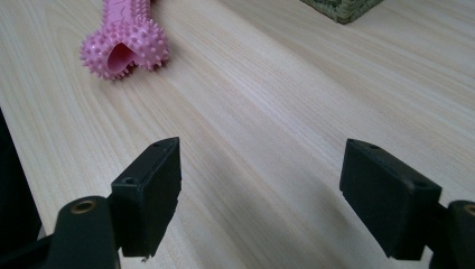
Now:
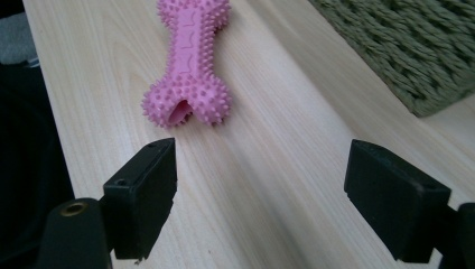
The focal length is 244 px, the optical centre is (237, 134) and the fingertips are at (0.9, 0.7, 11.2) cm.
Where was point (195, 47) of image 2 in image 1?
[127, 0]
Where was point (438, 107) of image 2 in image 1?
[353, 4]
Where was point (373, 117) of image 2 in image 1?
[304, 33]
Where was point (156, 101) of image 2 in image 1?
[91, 46]
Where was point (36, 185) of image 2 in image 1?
out of view
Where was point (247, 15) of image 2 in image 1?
out of view
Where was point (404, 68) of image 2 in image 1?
out of view
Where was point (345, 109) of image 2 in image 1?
[278, 32]
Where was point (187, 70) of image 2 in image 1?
[121, 17]
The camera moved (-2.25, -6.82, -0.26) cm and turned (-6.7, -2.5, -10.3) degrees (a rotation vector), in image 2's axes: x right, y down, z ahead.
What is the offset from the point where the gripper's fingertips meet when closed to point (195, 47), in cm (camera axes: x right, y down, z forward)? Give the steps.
In image 1: (127, 0)
Lens distortion: small
Corrected for the turn = (127, 0) rotated by (6.7, 2.5, 10.3) degrees = (161, -55)
Disparity in y = -55 - 47 = -102 px
Pixels from centre = -55 - 134 = -189 px
Depth = (focal length × move down - pixels from centre × move ahead) / disparity = (244 × (-6.82) - (-189) × (-0.26)) / (-102) = (-1664.08 - 49.14) / (-102) = -1713.22 / (-102) = 16.8 cm
Right of the camera = (x - centre x) × depth / focal length = (195 - 237) × 16.8 / 244 = -2.9 cm
Down from the camera = (y - centre y) × depth / focal length = (47 - 134) × 16.8 / 244 = -6.0 cm
From the fingertips = (right, down, depth) - fingertips = (-2.9, -6.0, 16.8) - (0.9, 0.7, 11.2) = (-3.8, -6.7, 5.6) cm
Between the fingers? no
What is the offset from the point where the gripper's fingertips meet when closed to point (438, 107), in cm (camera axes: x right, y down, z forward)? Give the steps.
In image 1: (353, 4)
Lens distortion: small
Corrected for the turn = (353, 4) rotated by (6.7, 2.5, 10.3) degrees = (401, -12)
Disparity in y = -12 - 107 = -119 px
Pixels from centre = -12 - 134 = -146 px
Depth = (focal length × move down - pixels from centre × move ahead) / disparity = (244 × (-6.82) - (-146) × (-0.26)) / (-119) = (-1664.08 - 37.96) / (-119) = -1702.04 / (-119) = 14.3 cm
Right of the camera = (x - centre x) × depth / focal length = (438 - 237) × 14.3 / 244 = 11.8 cm
Down from the camera = (y - centre y) × depth / focal length = (107 - 134) × 14.3 / 244 = -1.6 cm
From the fingertips = (right, down, depth) - fingertips = (11.8, -1.6, 14.3) - (0.9, 0.7, 11.2) = (10.9, -2.3, 3.1) cm
Between the fingers? no
